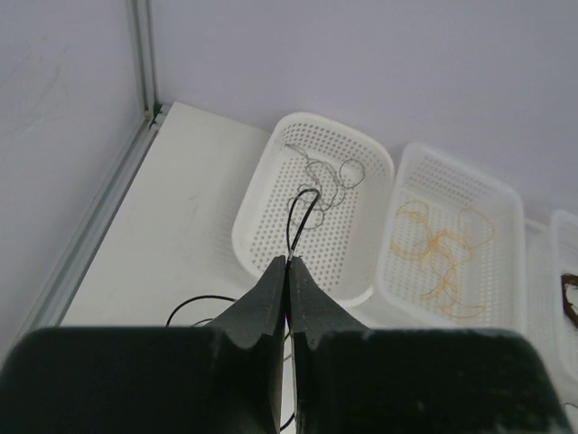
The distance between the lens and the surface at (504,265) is 26 inches.
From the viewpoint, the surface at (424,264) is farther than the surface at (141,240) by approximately 4 inches.
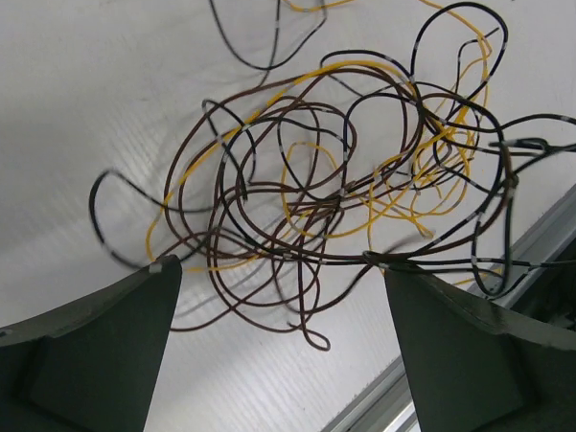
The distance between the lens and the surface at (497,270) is 13 inches.
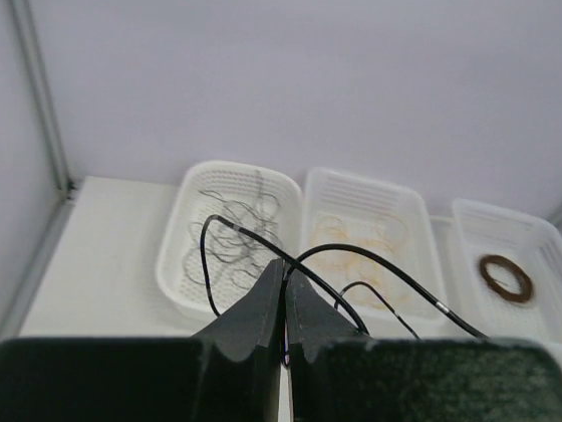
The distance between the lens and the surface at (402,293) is 31 inches.
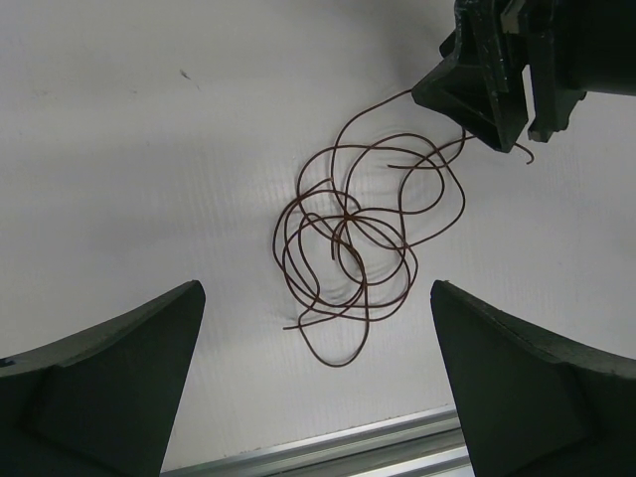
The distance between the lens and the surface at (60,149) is 9 inches.
